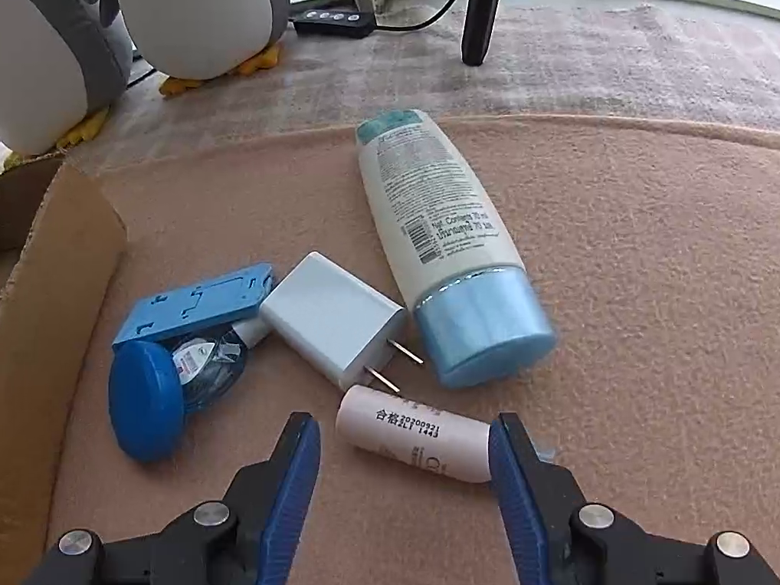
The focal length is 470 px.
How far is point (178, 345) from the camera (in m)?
0.180
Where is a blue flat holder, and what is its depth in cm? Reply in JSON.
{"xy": [194, 307], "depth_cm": 18.7}
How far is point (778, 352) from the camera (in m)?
0.146
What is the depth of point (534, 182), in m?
0.207
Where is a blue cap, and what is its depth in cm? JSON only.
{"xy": [486, 327], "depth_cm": 14.7}
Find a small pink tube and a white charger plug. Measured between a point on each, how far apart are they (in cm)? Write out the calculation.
Small pink tube: at (412, 434), depth: about 14.3 cm
White charger plug: at (332, 330), depth: about 16.2 cm
Difference in the image plane: about 4.2 cm
Depth difference = 16.2 - 14.3 = 1.9 cm
Distance = sqrt(difference in the image plane^2 + depth difference^2) = sqrt(4.2^2 + 1.9^2) = 4.6 cm
